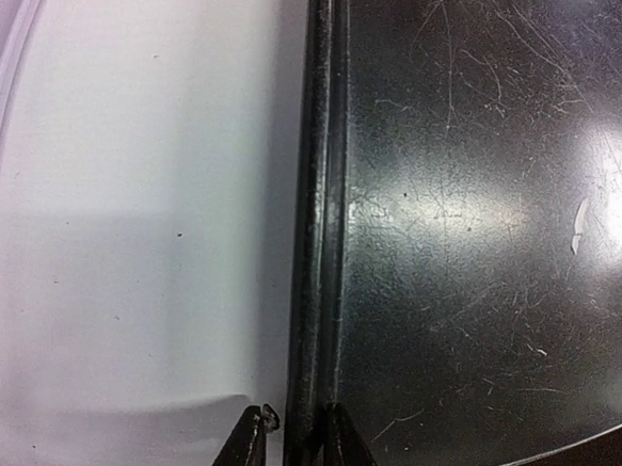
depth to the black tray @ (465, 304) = 10.8 cm.
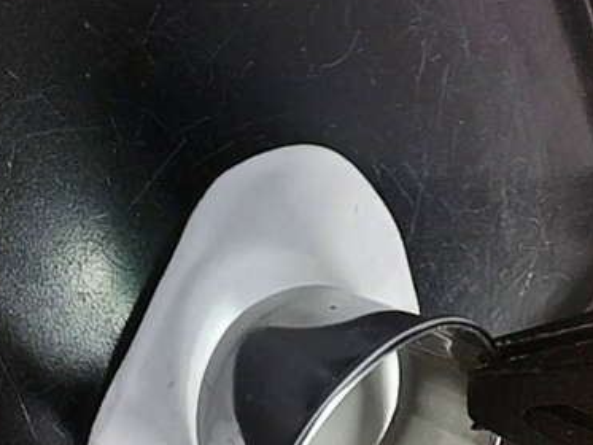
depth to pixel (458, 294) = 17.7 cm.
